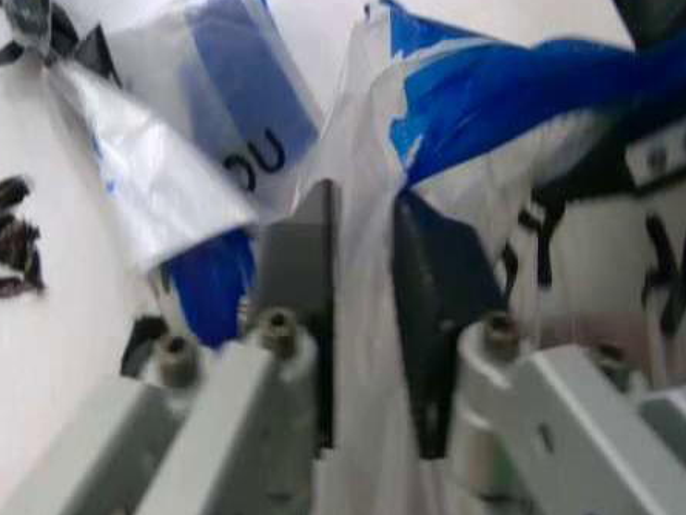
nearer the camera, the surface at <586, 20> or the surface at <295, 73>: surface at <295, 73>
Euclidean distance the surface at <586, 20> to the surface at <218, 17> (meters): 0.466
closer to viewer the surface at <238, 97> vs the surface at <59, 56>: surface at <59, 56>
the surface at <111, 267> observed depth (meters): 0.372
